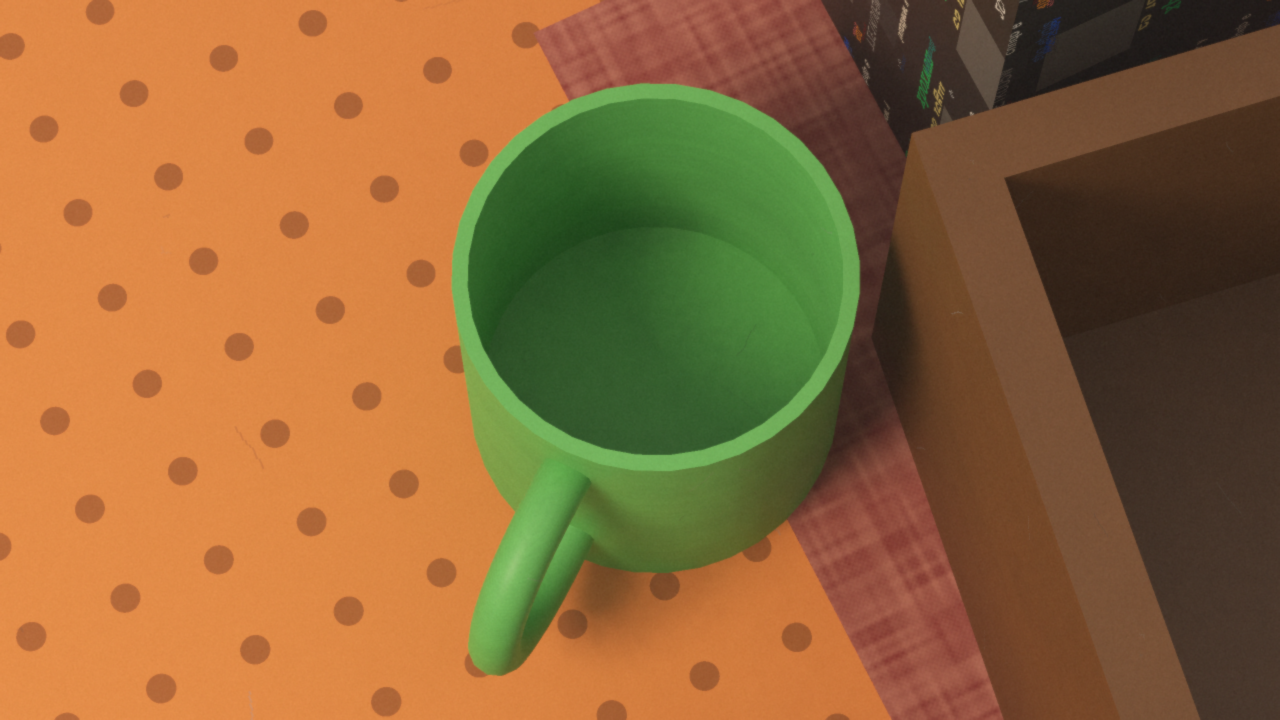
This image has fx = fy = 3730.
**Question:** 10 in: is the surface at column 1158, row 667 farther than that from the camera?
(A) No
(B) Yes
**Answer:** (B)

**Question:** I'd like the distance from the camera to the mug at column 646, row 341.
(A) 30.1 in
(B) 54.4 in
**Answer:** (A)

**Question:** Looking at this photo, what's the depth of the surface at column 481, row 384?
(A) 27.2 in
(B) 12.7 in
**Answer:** (A)

